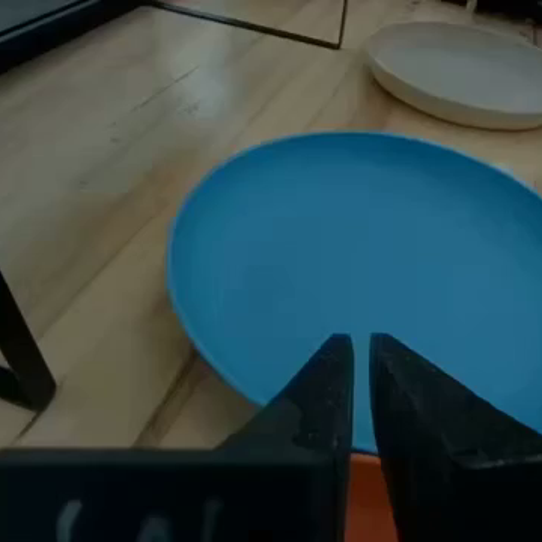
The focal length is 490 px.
### Along the gripper's pointing direction, would the blue plate near (389,271) lie beyond a 180 mm advance?
A. Yes B. No
B

### Q: lateral offset of the blue plate near (389,271) from the end effector's fingertips.
A. right: 23 mm B. left: 23 mm
A

